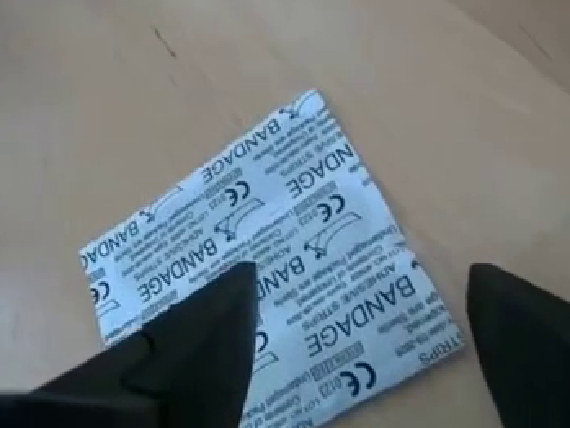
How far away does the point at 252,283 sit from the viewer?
0.328 ft

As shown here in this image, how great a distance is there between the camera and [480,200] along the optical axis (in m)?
0.112

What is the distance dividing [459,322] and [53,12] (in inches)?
8.59

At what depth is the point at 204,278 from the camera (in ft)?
0.465

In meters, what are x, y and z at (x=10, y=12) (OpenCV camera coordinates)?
(-0.129, -0.096, 0.256)

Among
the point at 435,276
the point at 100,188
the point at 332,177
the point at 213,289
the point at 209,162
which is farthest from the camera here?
the point at 100,188

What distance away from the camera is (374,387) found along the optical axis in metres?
0.109

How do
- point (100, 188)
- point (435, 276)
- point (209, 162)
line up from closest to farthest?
point (435, 276) < point (209, 162) < point (100, 188)

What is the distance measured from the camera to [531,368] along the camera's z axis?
80 mm

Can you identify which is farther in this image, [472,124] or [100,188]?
[100,188]

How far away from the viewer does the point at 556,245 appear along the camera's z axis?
3.98 inches

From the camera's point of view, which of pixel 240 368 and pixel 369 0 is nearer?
pixel 240 368

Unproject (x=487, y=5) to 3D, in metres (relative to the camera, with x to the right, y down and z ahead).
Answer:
(0.051, -0.052, 0.127)

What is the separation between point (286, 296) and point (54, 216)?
9.8cm

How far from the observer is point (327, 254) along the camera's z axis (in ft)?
0.412

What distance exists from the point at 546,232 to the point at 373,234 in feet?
0.121

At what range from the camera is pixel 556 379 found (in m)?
0.073

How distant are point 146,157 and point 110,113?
0.030 meters

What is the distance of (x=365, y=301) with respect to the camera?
0.116 m

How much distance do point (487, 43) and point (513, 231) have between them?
1.89 inches

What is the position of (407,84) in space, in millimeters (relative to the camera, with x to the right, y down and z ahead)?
(31, -33, 131)

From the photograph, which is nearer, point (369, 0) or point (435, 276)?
point (435, 276)

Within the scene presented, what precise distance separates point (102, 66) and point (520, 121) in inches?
6.02
